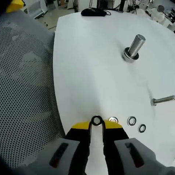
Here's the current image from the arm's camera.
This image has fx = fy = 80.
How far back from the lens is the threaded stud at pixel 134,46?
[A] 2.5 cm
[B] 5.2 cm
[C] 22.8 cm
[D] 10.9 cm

D

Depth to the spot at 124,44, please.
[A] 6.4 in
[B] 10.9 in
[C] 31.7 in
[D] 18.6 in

A

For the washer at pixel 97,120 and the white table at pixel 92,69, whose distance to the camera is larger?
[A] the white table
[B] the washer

A

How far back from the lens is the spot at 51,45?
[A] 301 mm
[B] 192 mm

B

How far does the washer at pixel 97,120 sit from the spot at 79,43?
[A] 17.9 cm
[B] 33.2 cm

A

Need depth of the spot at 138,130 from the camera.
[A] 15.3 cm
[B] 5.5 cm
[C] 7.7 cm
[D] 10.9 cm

D

